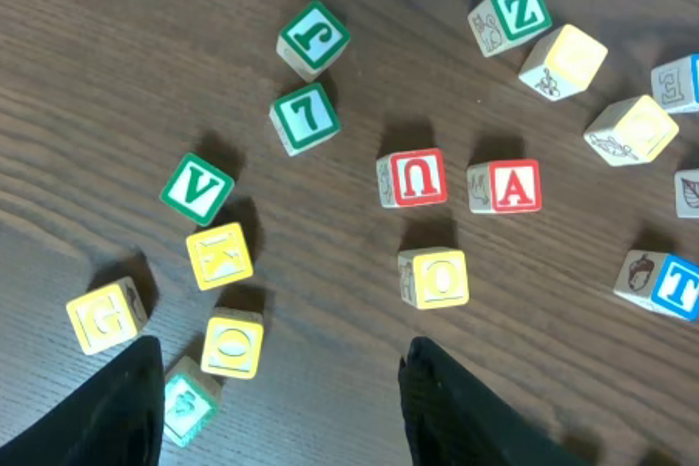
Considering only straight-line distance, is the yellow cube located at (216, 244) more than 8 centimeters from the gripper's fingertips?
yes

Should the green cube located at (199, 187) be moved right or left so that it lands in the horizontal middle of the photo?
right

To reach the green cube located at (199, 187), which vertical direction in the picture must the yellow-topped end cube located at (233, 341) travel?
up

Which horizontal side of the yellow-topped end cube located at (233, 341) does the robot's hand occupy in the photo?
right

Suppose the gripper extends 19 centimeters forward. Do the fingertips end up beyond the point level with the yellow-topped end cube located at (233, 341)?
yes

